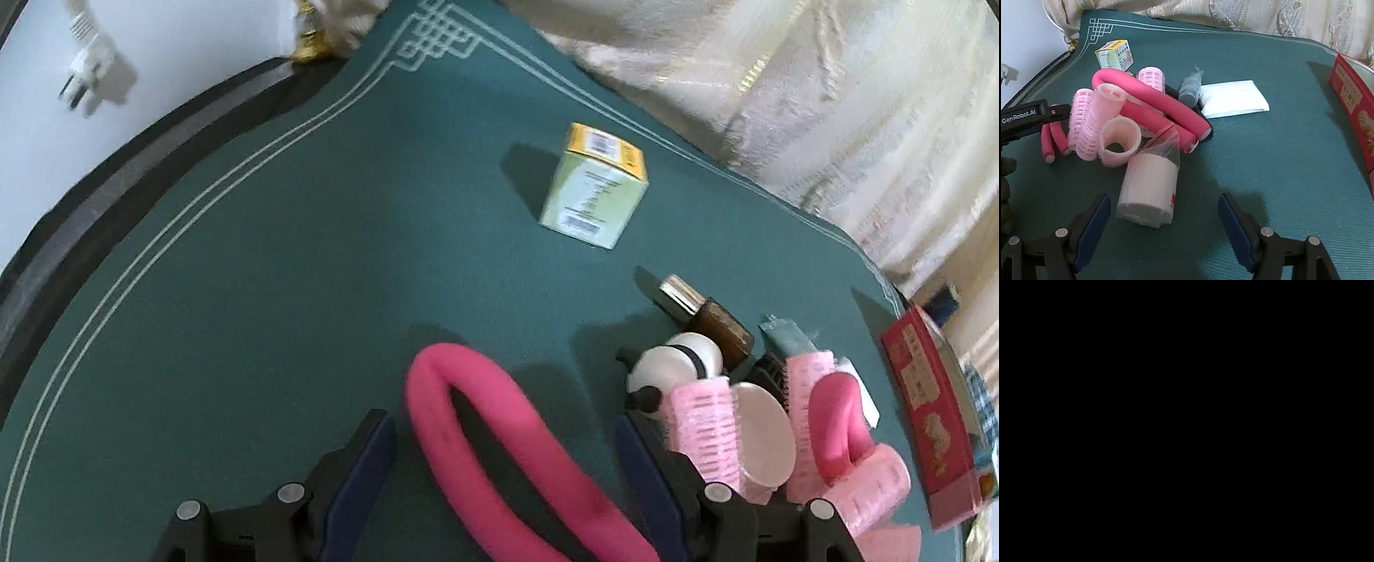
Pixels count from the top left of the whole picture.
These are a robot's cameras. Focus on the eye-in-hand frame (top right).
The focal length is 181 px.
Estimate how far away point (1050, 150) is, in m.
0.175
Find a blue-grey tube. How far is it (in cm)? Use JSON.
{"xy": [1190, 88], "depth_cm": 16.0}
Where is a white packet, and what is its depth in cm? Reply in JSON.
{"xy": [1234, 98], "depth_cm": 17.2}
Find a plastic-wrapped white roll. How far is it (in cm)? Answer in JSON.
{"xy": [1148, 188], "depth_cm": 10.6}
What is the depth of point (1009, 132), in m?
0.112
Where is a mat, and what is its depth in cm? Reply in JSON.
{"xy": [1269, 176], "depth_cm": 13.1}
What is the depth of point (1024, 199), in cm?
16.2
